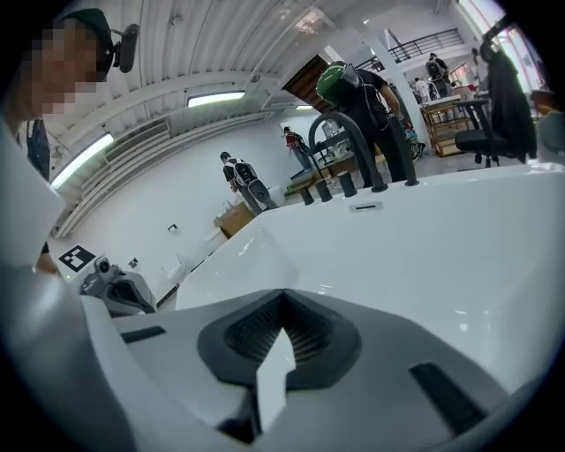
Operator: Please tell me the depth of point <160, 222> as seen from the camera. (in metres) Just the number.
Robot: 1.922
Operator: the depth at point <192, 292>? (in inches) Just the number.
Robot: 20.5
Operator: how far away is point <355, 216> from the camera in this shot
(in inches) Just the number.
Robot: 15.2
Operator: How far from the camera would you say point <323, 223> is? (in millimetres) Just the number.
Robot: 498
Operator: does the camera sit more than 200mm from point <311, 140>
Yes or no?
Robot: yes
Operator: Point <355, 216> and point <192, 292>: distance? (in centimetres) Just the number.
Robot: 75.1
